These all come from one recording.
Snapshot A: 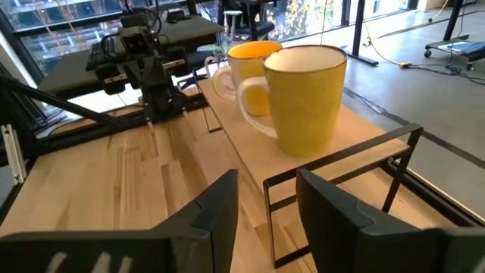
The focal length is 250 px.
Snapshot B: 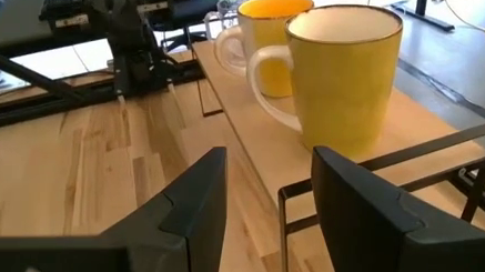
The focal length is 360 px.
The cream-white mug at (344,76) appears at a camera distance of 27 centimetres.
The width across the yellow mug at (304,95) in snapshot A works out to 12 centimetres.
